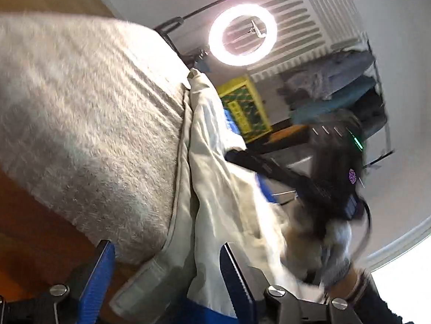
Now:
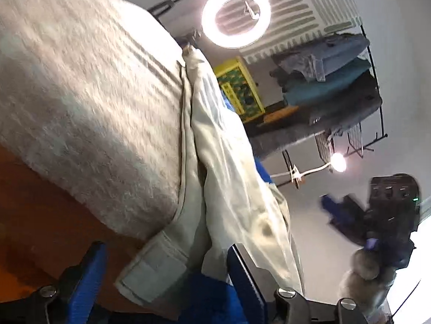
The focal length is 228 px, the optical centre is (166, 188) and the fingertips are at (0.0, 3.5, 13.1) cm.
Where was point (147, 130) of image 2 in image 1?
[142, 166]
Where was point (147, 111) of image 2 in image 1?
[144, 146]
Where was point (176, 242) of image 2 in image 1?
[165, 268]
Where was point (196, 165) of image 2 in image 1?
[188, 197]
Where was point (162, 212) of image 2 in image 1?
[152, 242]
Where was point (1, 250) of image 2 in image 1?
[7, 261]
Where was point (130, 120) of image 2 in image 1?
[126, 158]
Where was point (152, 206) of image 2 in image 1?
[143, 237]
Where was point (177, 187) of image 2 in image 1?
[167, 219]
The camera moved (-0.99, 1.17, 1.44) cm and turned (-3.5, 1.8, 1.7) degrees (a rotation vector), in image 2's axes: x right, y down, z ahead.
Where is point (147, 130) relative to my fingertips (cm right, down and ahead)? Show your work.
In image 1: (142, 166)
Lens distortion: small
Corrected for the turn = (142, 166) rotated by (3.5, -1.8, -1.7) degrees = (134, 153)
Shift in y = 153 − 130 = 23 px
Pixels from centre = 153 − 188 = -35 px
Depth = (focal length × move down − pixels from centre × move ahead) ÷ shift = (228 × 1.17 − (-35) × 1.44) ÷ 23 = (266.76 − (-50.4)) ÷ 23 = 317.16 ÷ 23 = 13.8 cm
Right of the camera = (x − centre x) × depth ÷ focal length = (147 − 166) × 13.8 ÷ 228 = -1.1 cm
Down from the camera = (y − centre y) × depth ÷ focal length = (130 − 188) × 13.8 ÷ 228 = -3.5 cm
Offset = (right, down, depth) − fingertips = (-1.1, -3.5, 13.8) − (0.0, 3.5, 13.1) = (-1.1, -7.0, 0.7) cm
Between the fingers? no
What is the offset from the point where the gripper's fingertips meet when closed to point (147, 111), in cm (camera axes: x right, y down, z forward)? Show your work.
In image 1: (144, 146)
Lens distortion: too large to triangulate
Estimated depth ≈ 14.7 cm
Right of the camera ≈ -1.3 cm
Down from the camera ≈ -5.1 cm
Offset = (right, down, depth) − fingertips = (-1.3, -5.1, 14.7) − (0.0, 3.5, 13.1) = (-1.3, -8.6, 1.6) cm
Between the fingers? no
